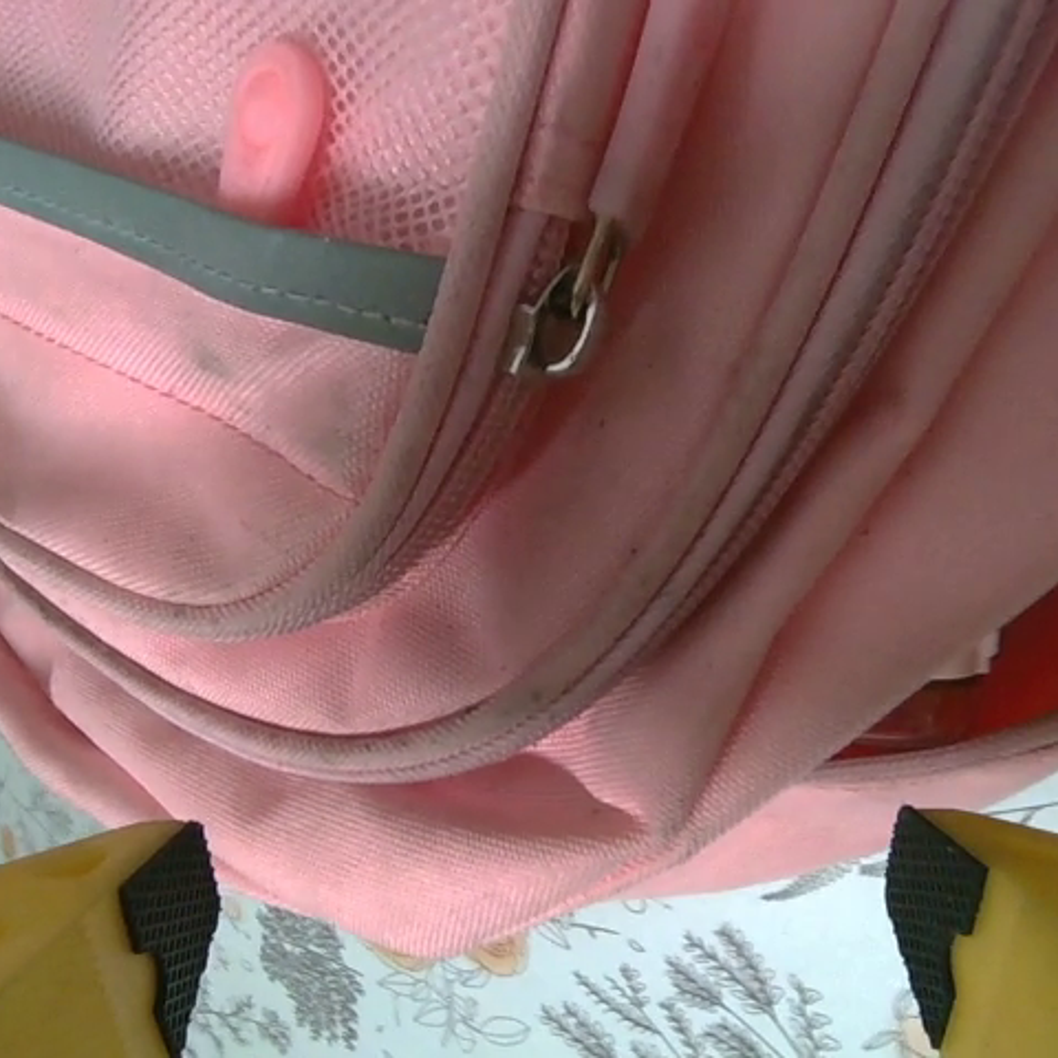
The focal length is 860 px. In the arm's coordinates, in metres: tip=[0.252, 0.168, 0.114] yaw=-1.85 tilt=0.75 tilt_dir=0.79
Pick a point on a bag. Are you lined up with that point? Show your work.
Bag: pixel (486, 446)
Spot straight below the gripper: (621, 812)
Error right in the picture ≈ -0.008 m
Error up in the picture ≈ 0.045 m
Picture right, in the arm's axes = (cos(yaw), sin(yaw)) = (cos(-1.85), sin(-1.85)) = (-0.276, -0.961)
Picture up, in the arm's axes = (-sin(yaw), cos(yaw)) = (0.961, -0.276)
Move = error right × picture right + error up × picture up = -0.008 × (-0.276, -0.961) + 0.045 × (0.961, -0.276) = (0.045, -0.005) m
Target = tip + move = (0.252, 0.168) + (0.045, -0.005) = (0.297, 0.163) m
Distance to move = √(0.045² + (-0.005)²) = 0.045 m
Lined up (within 0.02 m)? 0.045 ≥ 0.02, so no
